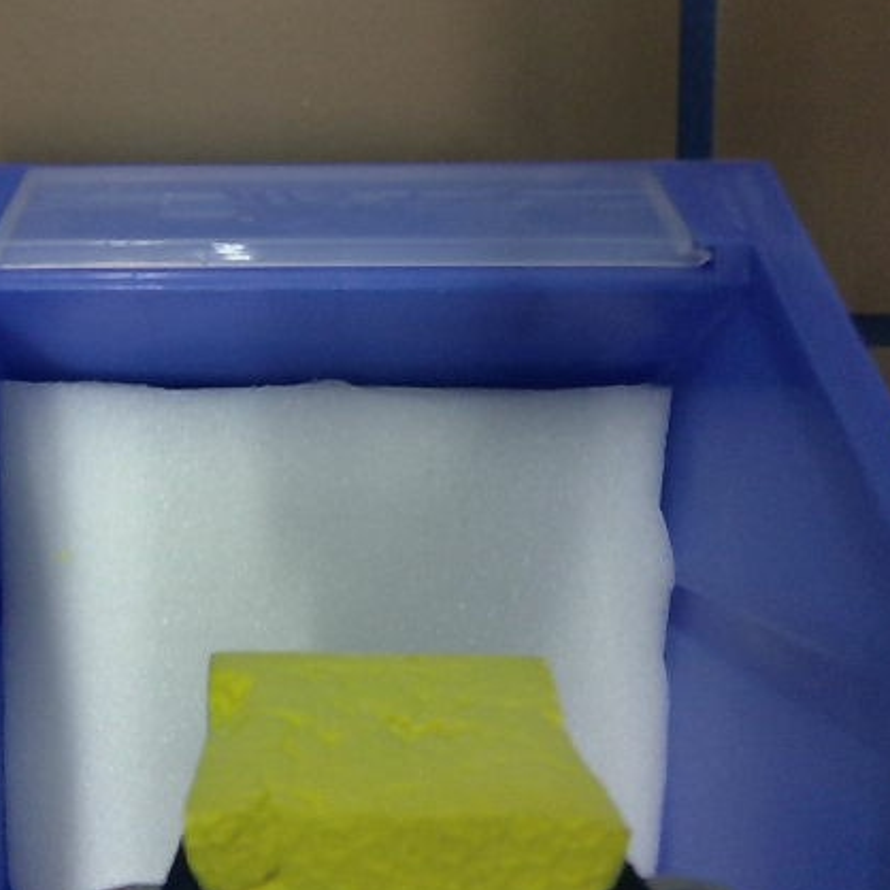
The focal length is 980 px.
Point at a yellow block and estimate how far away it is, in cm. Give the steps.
Position in the image: (401, 822)
Edge pixels: (188, 820), (620, 820)
Size in the image = 620 - 188 = 432 px
Real size ~ 5.7 cm
Depth = focal length * real size / size in the image = 980 * 5.7 / 432 = 12.9 cm
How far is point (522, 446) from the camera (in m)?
0.25
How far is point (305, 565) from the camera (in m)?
0.26
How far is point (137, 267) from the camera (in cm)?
21.7
